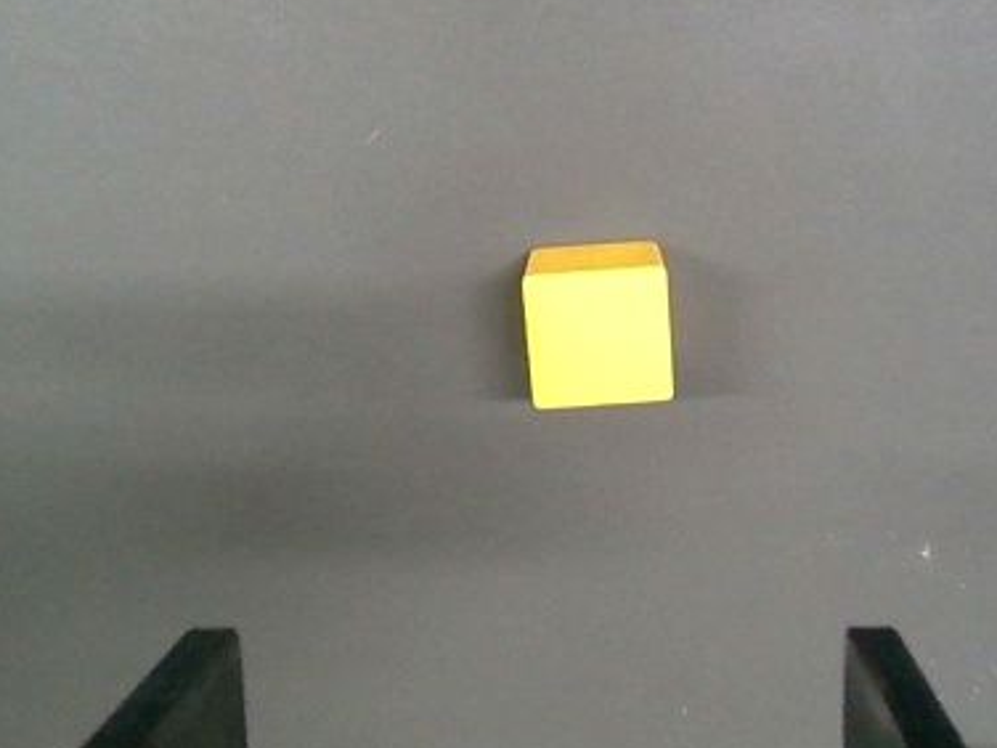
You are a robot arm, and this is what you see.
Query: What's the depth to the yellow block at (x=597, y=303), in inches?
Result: Roughly 14.2 in.
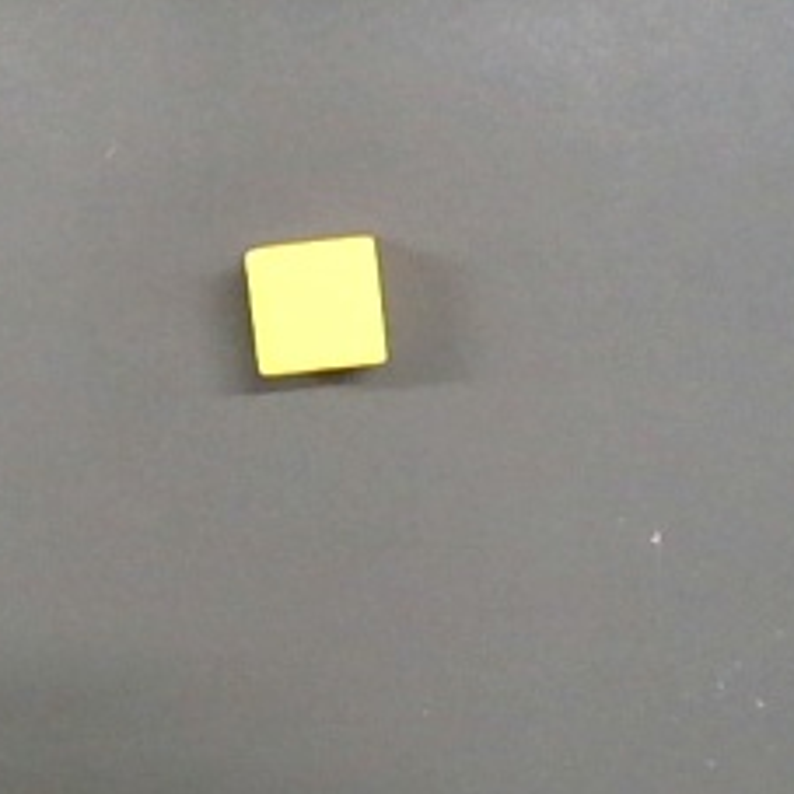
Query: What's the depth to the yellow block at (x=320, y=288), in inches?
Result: Roughly 20.9 in.
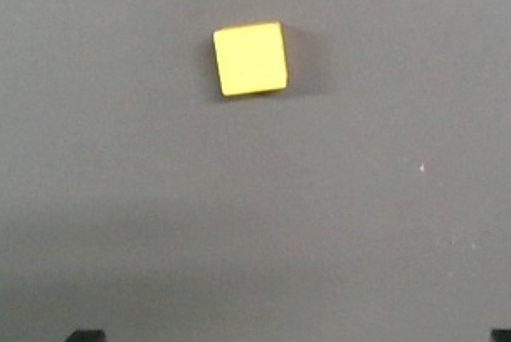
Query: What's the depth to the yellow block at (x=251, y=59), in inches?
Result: Roughly 20.0 in.
